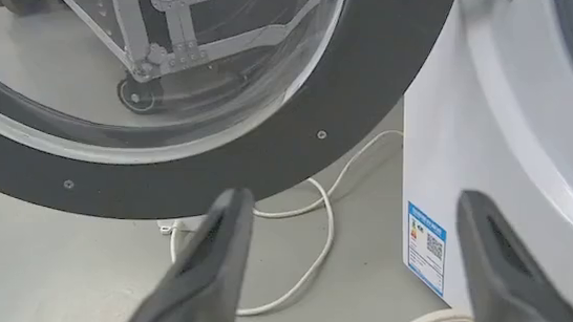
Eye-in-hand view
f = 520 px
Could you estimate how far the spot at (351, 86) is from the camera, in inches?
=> 16 in
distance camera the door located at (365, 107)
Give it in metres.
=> 0.42 m
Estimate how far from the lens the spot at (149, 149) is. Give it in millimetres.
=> 331 mm
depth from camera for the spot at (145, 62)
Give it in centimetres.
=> 31 cm
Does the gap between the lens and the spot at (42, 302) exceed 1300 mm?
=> No
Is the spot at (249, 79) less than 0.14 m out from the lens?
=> No
